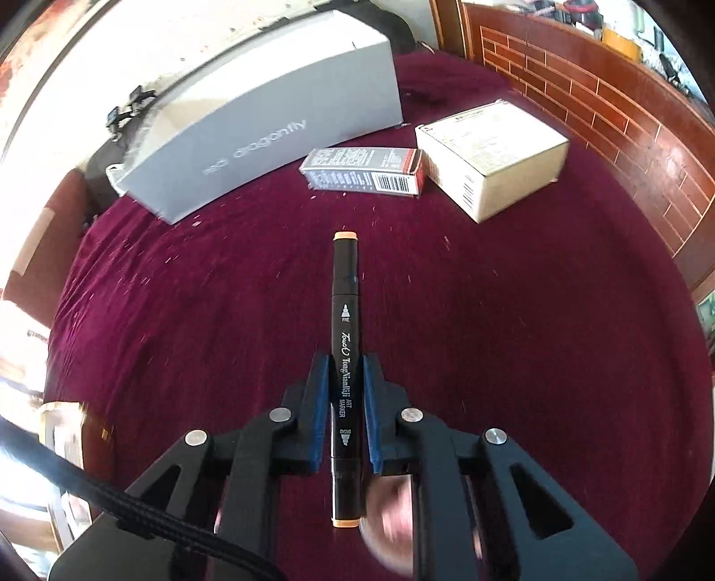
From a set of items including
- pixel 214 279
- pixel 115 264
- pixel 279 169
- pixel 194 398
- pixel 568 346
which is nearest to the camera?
pixel 568 346

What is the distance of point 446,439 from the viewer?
0.212 ft

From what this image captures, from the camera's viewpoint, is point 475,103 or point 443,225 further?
point 475,103

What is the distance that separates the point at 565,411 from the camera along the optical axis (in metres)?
0.105

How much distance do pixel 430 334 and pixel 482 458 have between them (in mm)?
94

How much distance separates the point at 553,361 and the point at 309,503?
15.9 cm

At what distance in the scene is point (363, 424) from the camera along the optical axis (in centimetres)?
10.9

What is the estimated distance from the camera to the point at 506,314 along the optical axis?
0.141m

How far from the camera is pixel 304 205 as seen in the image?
227 mm

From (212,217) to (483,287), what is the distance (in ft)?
0.863

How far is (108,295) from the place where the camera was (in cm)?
28.2

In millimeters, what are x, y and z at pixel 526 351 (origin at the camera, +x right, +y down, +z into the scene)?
(102, 31, 128)

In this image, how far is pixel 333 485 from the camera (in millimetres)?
97

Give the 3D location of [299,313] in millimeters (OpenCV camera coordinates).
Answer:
(-29, 12, 180)

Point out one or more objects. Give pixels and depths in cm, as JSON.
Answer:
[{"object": "orange-capped marker", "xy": [345, 358], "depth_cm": 11.3}, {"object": "maroon desk", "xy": [514, 335], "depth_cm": 13.4}]

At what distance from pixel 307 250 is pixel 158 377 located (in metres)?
0.170

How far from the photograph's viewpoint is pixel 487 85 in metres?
0.244

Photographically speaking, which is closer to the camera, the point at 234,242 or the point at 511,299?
the point at 511,299
